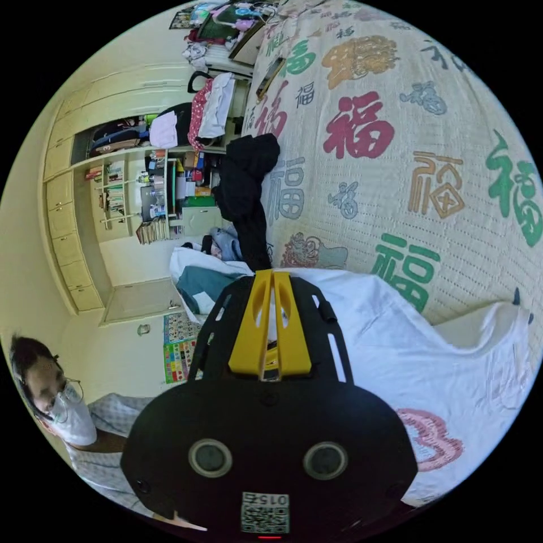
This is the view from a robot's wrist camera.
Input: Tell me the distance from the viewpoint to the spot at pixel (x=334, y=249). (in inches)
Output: Its depth is about 9.3 in.
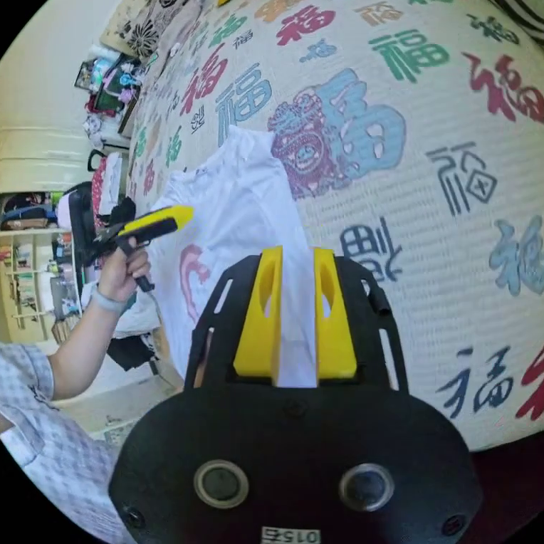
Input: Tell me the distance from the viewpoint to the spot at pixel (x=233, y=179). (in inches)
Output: Its depth is about 10.9 in.
